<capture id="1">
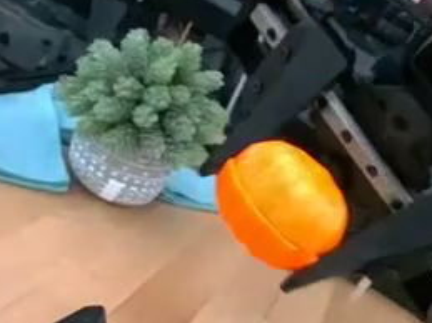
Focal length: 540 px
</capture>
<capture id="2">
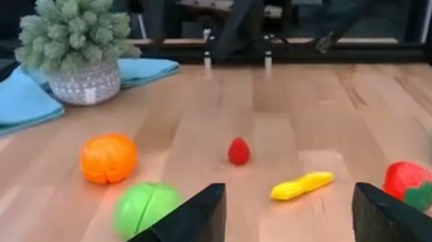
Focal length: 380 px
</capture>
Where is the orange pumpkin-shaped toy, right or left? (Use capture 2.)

left

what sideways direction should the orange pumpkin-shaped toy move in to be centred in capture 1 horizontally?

left

